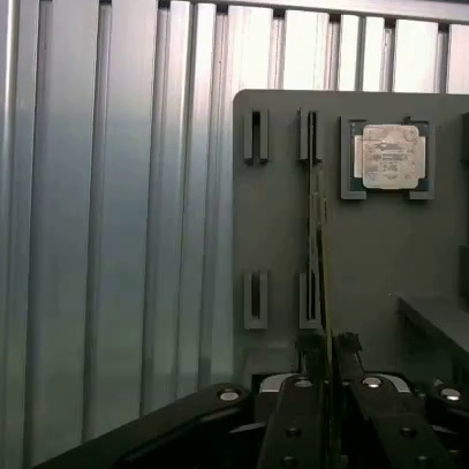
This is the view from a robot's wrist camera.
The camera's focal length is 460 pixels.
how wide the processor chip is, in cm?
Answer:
~4.3 cm.
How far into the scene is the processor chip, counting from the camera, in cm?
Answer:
~30.5 cm.
